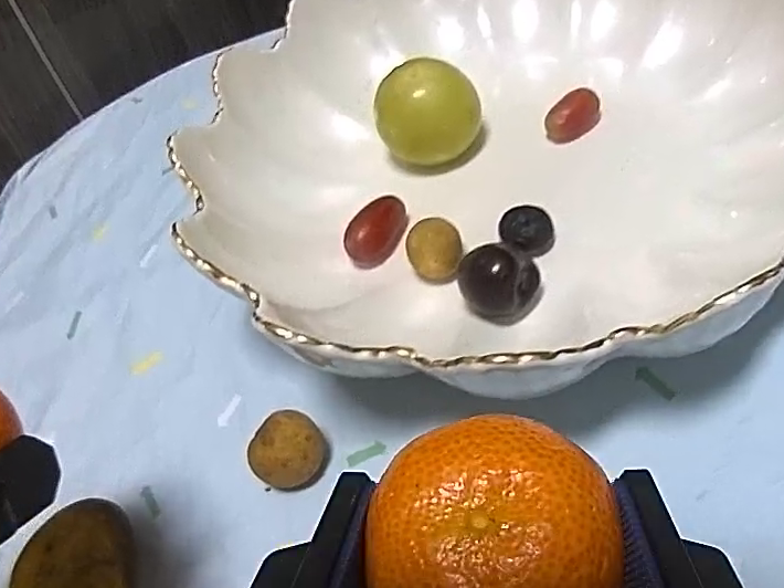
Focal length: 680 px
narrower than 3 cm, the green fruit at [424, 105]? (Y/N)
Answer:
N
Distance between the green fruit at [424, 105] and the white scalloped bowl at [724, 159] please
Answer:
12.9 cm
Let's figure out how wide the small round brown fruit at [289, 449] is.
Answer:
2.6 cm
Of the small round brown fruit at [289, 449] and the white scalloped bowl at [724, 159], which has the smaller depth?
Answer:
The small round brown fruit
